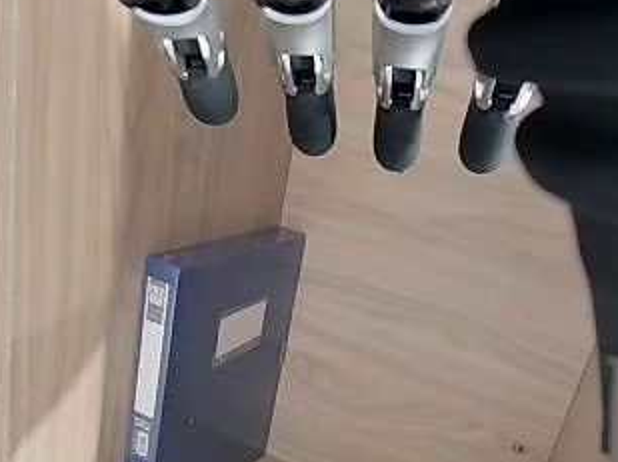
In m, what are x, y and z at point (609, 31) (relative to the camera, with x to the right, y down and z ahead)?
(0.023, -0.015, 0.049)

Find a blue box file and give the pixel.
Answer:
(201,377)

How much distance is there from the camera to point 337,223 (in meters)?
0.654

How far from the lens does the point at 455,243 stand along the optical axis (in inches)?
23.91

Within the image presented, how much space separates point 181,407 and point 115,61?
28.5 centimetres

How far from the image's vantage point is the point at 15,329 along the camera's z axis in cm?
42.0

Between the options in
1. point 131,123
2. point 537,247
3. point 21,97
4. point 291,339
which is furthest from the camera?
point 291,339

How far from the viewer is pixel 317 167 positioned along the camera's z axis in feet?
2.147

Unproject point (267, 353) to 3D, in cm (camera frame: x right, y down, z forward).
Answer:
(-4.5, 13.1, 66.8)

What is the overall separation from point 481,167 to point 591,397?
0.427 metres

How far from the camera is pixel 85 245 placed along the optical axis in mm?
454

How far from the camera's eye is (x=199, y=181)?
555mm

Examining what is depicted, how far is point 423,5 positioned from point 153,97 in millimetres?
374

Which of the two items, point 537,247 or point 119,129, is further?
point 537,247

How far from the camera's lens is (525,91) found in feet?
0.482

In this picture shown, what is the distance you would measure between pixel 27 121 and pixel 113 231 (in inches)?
4.09

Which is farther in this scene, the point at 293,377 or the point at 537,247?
the point at 293,377

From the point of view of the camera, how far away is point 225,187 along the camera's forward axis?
0.594 m
